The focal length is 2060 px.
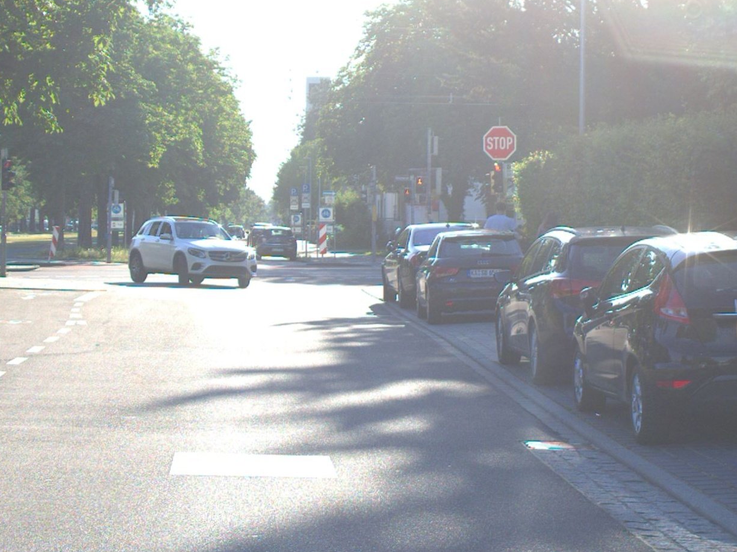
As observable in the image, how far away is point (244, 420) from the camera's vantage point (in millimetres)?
16500

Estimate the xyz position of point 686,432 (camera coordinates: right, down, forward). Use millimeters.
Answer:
(2180, 1063, 14225)

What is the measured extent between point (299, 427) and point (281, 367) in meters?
5.80

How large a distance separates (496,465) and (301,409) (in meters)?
3.92

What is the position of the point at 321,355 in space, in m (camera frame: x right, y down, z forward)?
(-0.55, 0.92, 24.02)

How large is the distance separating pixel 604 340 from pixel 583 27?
33852mm

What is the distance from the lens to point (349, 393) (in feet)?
62.9

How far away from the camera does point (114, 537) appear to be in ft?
33.0

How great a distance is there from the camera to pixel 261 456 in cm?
1393

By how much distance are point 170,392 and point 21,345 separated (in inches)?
246

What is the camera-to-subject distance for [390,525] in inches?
424

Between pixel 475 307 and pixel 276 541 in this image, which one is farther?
pixel 475 307

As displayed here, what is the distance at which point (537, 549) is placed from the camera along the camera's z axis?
10.0 meters

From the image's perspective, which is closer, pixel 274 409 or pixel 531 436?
pixel 531 436

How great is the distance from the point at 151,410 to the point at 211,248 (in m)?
33.0

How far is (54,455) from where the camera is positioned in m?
13.5

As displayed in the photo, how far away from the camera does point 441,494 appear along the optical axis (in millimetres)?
12075

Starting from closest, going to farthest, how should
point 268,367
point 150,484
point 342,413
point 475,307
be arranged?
1. point 150,484
2. point 342,413
3. point 268,367
4. point 475,307

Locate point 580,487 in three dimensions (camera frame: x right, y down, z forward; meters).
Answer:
(1.29, 1.29, 12.64)

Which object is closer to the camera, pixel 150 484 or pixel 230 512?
pixel 230 512

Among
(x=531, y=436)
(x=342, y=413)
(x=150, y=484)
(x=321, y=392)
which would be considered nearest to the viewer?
(x=150, y=484)

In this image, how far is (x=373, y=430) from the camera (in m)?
15.8

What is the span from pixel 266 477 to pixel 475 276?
18.3m
